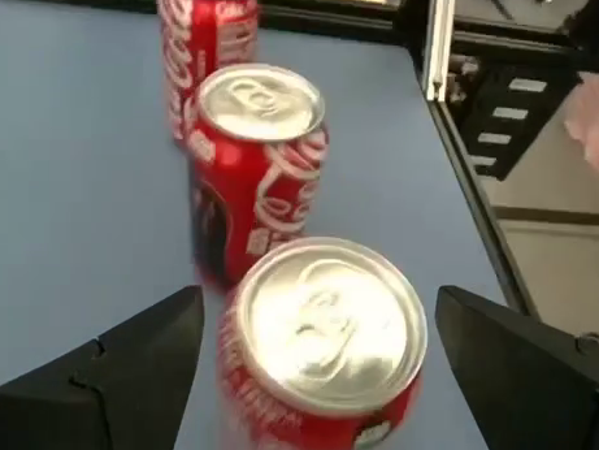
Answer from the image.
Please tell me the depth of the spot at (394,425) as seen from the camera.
11.5 centimeters, roughly.
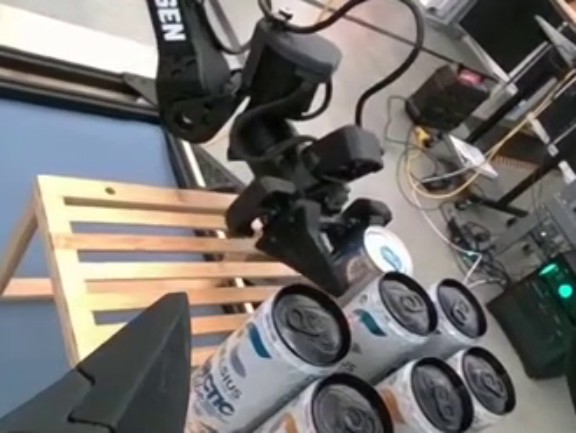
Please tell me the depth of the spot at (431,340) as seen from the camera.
39.4 centimeters, roughly.
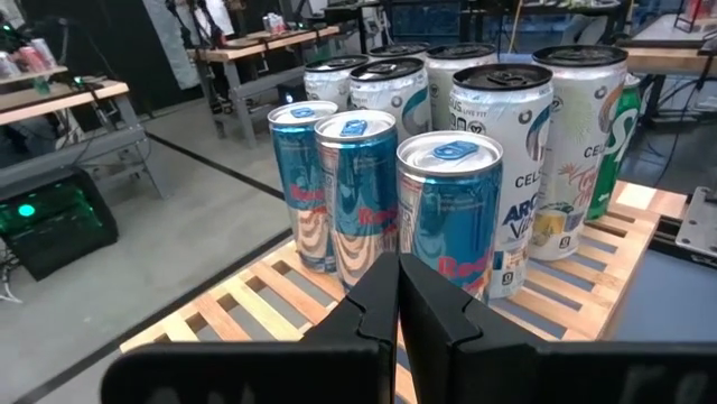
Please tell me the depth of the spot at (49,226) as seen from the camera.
206.2 centimeters, roughly.
